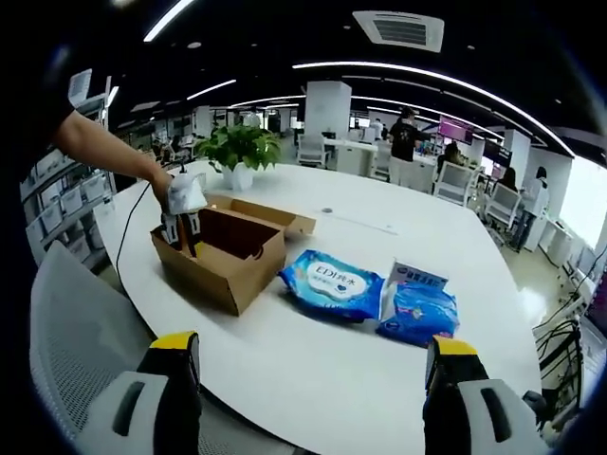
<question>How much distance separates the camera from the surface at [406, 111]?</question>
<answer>85.9 inches, roughly.</answer>
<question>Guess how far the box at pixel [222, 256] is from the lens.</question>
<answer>Close to 17.0 inches.</answer>
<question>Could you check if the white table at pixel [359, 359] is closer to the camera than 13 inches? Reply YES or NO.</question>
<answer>YES</answer>
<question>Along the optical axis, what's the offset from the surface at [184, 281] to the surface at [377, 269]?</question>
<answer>3.0 inches behind.</answer>
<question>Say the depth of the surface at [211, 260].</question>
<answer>16.5 inches.</answer>
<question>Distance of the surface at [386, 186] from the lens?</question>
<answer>The depth is 39.6 inches.</answer>
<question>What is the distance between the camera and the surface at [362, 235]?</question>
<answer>Roughly 21.6 inches from the viewpoint.</answer>
